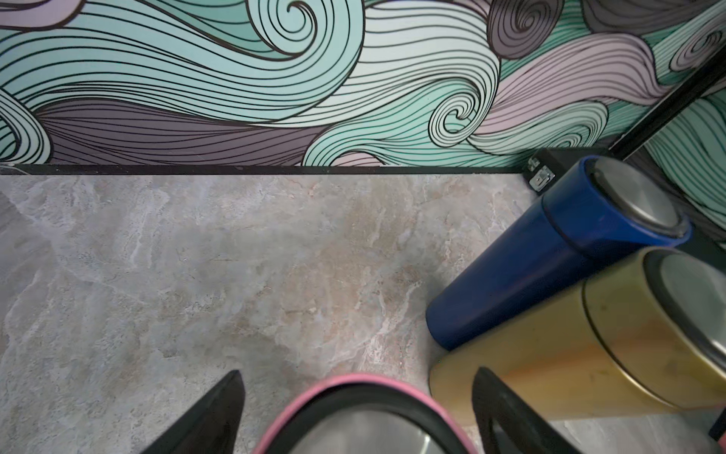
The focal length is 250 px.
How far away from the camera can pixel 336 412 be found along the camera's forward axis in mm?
60

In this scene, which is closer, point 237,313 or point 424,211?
point 237,313

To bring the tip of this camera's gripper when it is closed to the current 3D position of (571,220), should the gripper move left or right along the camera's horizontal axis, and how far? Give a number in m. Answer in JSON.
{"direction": "right", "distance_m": 0.128}

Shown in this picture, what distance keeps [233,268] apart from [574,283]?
0.321 meters

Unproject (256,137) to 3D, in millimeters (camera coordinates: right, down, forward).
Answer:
(-160, -138, 401)

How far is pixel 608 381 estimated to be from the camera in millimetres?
122

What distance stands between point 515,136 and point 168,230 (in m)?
0.637

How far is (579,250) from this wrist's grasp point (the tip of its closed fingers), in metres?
0.151

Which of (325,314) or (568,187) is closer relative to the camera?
(568,187)

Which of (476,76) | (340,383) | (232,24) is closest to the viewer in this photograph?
(340,383)

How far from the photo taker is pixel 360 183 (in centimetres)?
43.6

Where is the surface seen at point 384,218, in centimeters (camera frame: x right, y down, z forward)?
(4.2, -1.9, 40.2)

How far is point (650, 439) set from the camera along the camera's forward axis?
0.296 m

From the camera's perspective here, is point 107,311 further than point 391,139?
No

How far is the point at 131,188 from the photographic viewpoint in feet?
1.127

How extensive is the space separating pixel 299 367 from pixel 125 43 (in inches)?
15.10

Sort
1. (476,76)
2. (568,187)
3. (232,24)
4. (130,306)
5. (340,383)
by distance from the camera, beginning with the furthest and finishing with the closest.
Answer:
1. (476,76)
2. (232,24)
3. (130,306)
4. (568,187)
5. (340,383)

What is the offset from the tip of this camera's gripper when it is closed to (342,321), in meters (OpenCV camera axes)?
(-0.019, 0.048, 0.203)

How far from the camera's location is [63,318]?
0.248 metres

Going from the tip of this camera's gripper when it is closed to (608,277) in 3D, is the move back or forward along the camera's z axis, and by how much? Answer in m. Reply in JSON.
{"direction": "forward", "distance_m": 0.030}

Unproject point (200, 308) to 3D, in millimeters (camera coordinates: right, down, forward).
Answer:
(-171, 78, 277)

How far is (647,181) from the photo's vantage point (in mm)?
153

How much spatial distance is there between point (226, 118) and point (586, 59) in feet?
1.966

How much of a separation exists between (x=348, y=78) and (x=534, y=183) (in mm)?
413

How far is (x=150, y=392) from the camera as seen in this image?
9.01 inches

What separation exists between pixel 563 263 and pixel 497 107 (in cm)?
40.6

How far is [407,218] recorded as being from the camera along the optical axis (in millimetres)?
412
